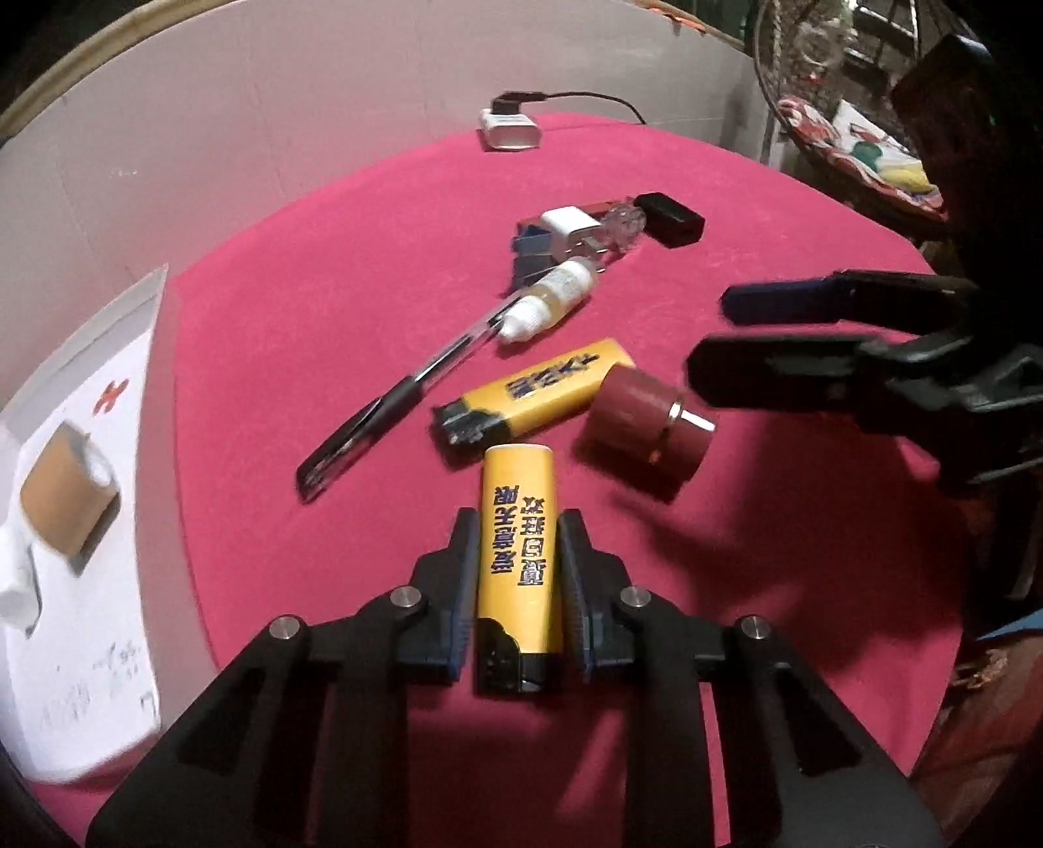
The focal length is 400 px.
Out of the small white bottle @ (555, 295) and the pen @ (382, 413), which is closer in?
The pen is nearer the lens.
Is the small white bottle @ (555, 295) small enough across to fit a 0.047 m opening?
yes
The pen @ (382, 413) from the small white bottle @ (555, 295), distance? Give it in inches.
About 3.5 in, straight-line.
